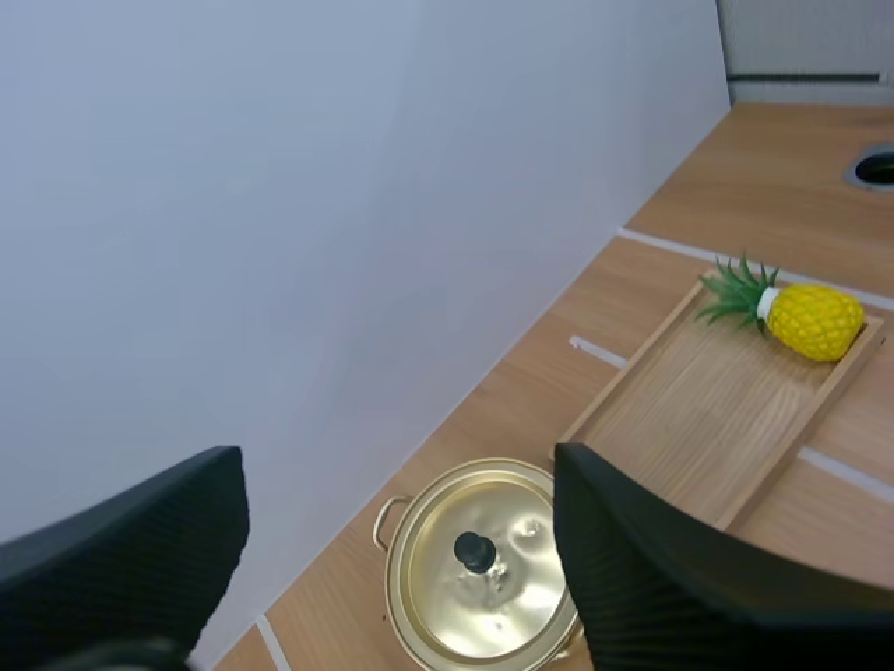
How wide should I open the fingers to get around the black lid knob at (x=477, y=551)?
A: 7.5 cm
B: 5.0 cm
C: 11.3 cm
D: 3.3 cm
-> D: 3.3 cm
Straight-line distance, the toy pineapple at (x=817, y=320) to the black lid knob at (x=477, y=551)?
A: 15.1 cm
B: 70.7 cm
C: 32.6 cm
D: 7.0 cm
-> C: 32.6 cm
